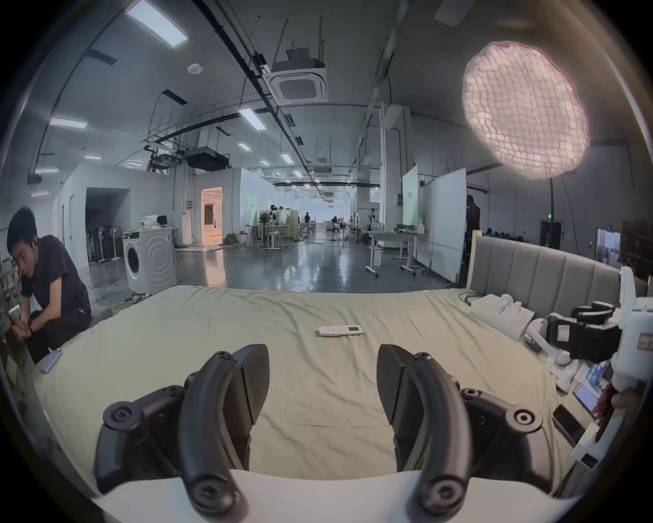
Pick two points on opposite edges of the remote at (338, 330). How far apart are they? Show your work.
Real span ≈ 15.7 cm
Endpoints: (319, 331), (363, 330)
Span in pixels = √((363 - 319)² + (331 - 330)²) = 44 px
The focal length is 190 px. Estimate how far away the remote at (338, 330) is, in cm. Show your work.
Distance from the camera = focal length · real span / span in pixels = 190 · 15.7 / 44 = 67.8 cm
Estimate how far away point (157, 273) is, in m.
1.875
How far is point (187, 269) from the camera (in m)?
3.416
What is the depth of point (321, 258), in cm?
467.8
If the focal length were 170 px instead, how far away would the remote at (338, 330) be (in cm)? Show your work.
Distance from the camera = focal length · real span / span in pixels = 170 · 15.7 / 44 = 60.7 cm
